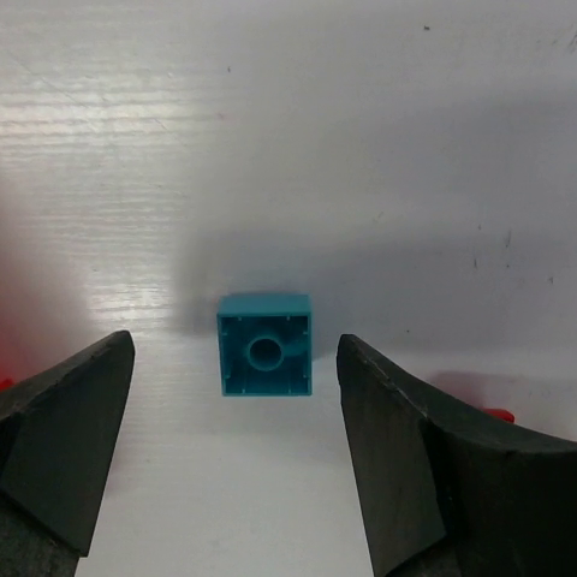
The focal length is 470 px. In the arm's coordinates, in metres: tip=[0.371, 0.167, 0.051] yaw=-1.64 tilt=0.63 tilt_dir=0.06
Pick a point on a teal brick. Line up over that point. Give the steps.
Teal brick: pixel (265, 345)
Spot straight below the gripper: (240, 326)
Error right in the picture ≈ 0.009 m
Error up in the picture ≈ -0.007 m
Picture right, in the arm's axes = (cos(yaw), sin(yaw)) = (cos(-1.64), sin(-1.64)) = (-0.069, -0.998)
Picture up, in the arm's axes = (-sin(yaw), cos(yaw)) = (0.998, -0.069)
Move = error right × picture right + error up × picture up = 0.009 × (-0.069, -0.998) + (-0.007) × (0.998, -0.069) = (-0.008, -0.008) m
Target = tip + move = (0.371, 0.167) + (-0.008, -0.008) = (0.363, 0.159) m
Length of the move = √((-0.008)² + (-0.008)²) = 0.011 m
Lined up before the move (within 0.02 m)? 0.011 < 0.02, so yes
